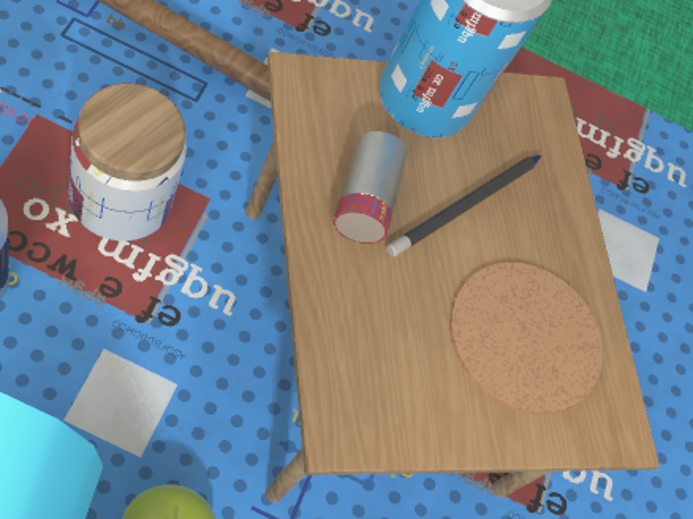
> I'd like to know the distance between the jar at x=125, y=162 and the can at x=464, y=32. Answer in cm.
Around 23.9 cm.
> I'd like to know the distance between the spot at pixel x=121, y=117 and the spot at pixel x=315, y=325. Answer in cm.
Around 21.7 cm.
> I'd like to know the distance between the spot at pixel x=611, y=128 and the spot at pixel x=364, y=390. Answer in cm.
Around 48.4 cm.
> I'd like to know the distance between the spot at pixel x=505, y=60 and the spot at pixel x=274, y=84. Answer in cm.
Around 14.7 cm.
